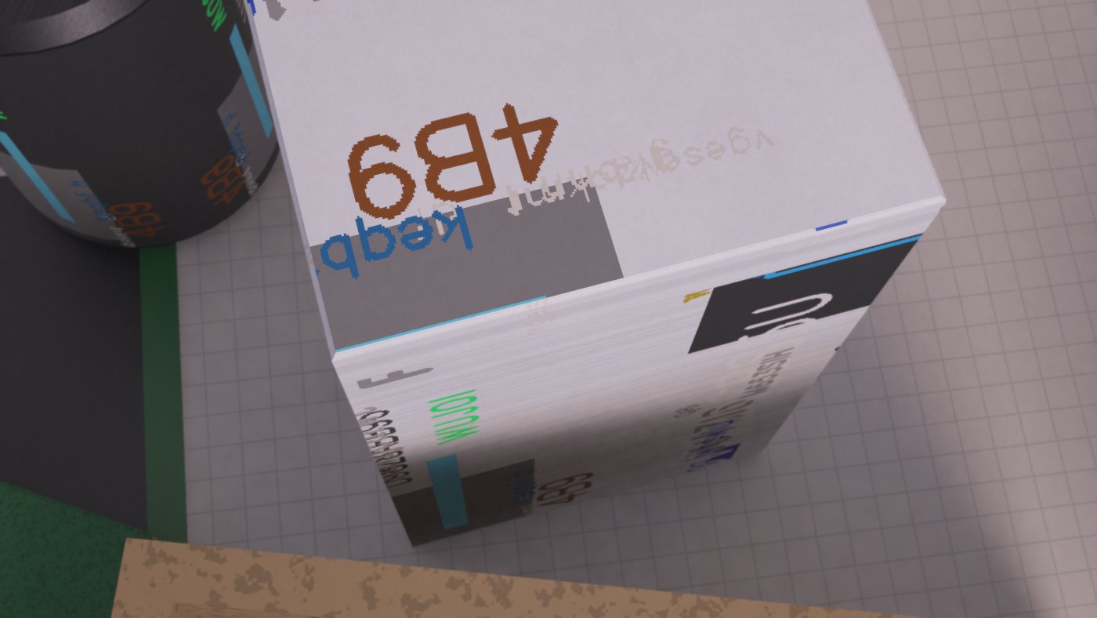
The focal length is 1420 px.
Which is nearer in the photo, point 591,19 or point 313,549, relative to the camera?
point 591,19

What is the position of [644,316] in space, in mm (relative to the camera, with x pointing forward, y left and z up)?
(215, -15, -1)

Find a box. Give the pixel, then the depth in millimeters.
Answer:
(585, 228), 199 millimeters

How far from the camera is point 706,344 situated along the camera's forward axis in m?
0.241

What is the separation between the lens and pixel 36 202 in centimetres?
35.3

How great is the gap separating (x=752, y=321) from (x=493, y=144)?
59mm

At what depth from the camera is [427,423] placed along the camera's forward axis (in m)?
0.238

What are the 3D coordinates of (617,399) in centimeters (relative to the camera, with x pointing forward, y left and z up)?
(26.0, -1.3, -1.7)

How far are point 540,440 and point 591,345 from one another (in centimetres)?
5.6

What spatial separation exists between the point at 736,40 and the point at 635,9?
1.6 centimetres

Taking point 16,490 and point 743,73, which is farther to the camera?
point 16,490

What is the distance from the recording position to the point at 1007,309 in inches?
14.54

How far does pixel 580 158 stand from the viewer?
0.665 feet

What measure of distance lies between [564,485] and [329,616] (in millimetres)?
107

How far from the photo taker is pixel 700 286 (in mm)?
208

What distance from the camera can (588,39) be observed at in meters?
0.209

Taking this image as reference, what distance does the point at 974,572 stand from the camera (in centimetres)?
34.7

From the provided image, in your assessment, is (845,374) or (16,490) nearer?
(16,490)
